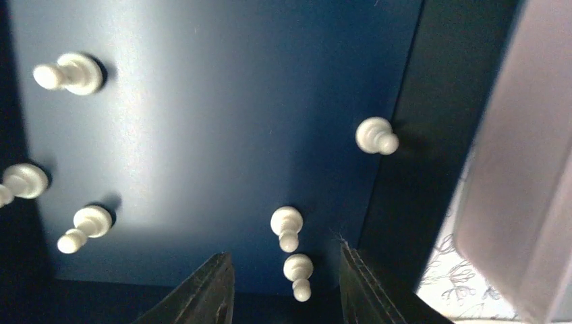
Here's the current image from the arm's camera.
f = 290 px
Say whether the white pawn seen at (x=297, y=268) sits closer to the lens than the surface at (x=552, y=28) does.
No.
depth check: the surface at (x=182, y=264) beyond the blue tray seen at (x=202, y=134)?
Yes.
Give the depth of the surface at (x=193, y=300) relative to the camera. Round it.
~6 centimetres.
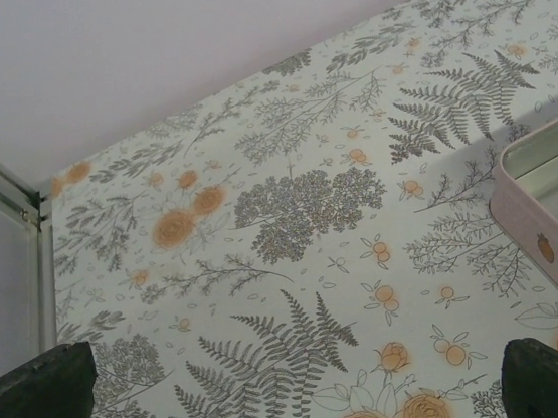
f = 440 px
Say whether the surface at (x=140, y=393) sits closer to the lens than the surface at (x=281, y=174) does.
Yes.
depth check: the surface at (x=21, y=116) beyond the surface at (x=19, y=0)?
Yes.
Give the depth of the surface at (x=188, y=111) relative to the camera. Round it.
~48 centimetres.
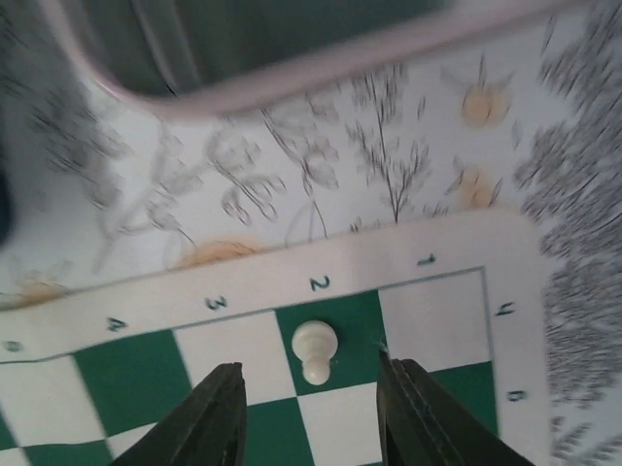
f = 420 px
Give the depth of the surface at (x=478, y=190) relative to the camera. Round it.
~14 centimetres.
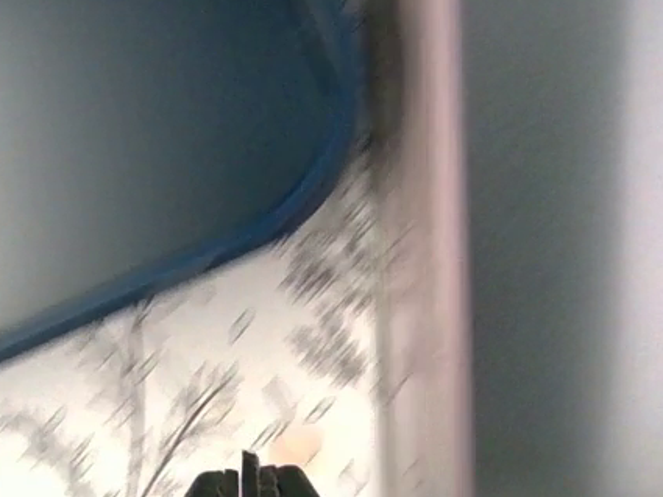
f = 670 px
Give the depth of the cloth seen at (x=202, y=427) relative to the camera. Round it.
~14 centimetres.
